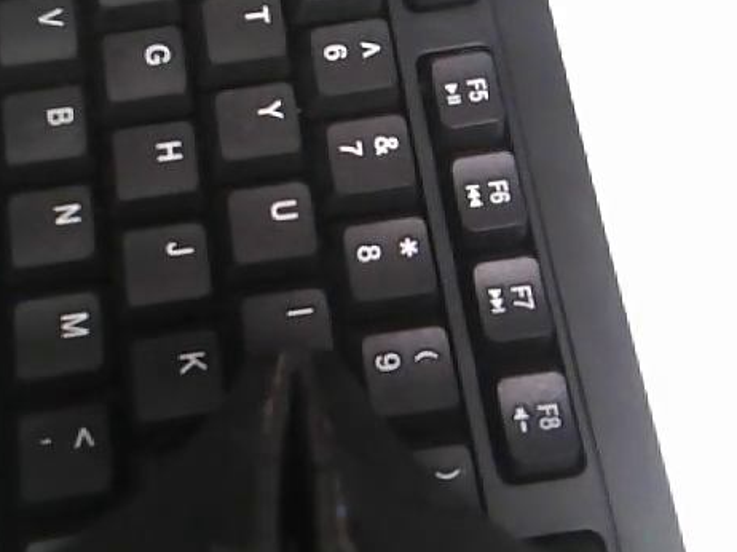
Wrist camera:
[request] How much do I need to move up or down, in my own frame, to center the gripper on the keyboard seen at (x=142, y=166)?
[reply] Up: 3.6 cm
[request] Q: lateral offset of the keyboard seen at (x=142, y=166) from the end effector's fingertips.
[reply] Left: 2.6 cm
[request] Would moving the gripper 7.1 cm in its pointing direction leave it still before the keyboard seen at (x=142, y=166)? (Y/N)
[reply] N
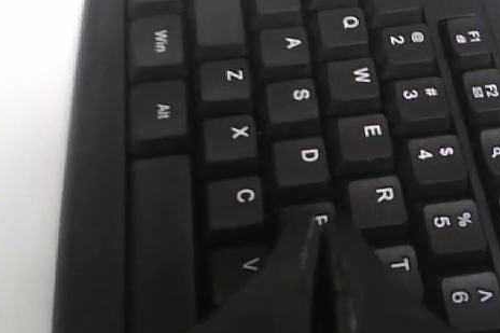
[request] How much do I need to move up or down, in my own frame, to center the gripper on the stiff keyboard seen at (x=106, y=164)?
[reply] Up: 1.3 cm
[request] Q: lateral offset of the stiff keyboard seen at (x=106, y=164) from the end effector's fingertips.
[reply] Left: 6.0 cm
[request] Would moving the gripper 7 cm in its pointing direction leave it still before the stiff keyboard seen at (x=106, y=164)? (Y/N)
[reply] N
